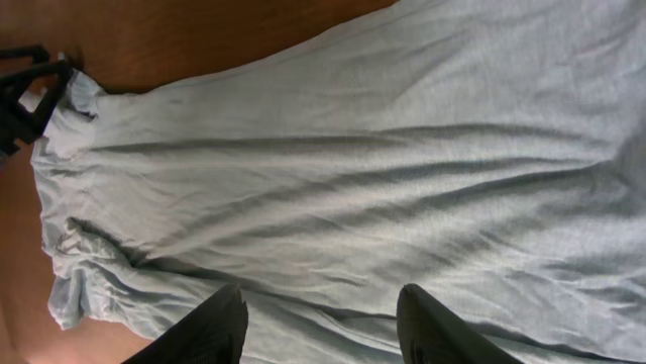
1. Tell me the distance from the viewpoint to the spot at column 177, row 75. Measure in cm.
Roughly 28.6 centimetres from the viewpoint.
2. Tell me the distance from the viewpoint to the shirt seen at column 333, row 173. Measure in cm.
Roughly 21.9 centimetres from the viewpoint.
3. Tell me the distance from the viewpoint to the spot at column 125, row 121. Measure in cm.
Roughly 33.8 centimetres from the viewpoint.
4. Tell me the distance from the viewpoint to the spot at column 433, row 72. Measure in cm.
Roughly 17.5 centimetres from the viewpoint.
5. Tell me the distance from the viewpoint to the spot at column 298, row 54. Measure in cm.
Roughly 21.7 centimetres from the viewpoint.
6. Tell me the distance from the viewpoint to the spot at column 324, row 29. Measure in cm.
Roughly 20.5 centimetres from the viewpoint.
